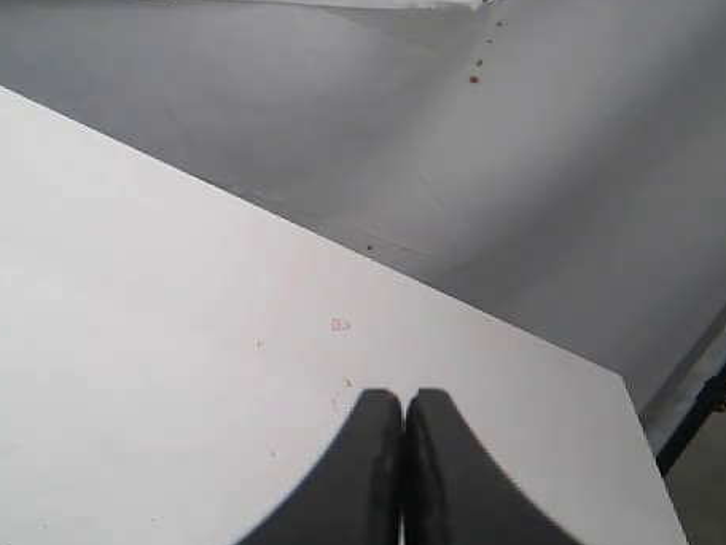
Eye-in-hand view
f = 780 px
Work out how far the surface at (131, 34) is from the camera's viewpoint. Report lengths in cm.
Depth: 91.1 cm.

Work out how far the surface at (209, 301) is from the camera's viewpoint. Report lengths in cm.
Depth: 52.6 cm.

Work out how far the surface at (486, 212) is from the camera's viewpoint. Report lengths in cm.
Depth: 97.1 cm.

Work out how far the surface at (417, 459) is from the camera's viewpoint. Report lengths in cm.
Depth: 9.4 cm.

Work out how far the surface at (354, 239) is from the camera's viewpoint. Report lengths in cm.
Depth: 101.1 cm.

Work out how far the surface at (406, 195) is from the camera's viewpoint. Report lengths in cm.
Depth: 97.4 cm.

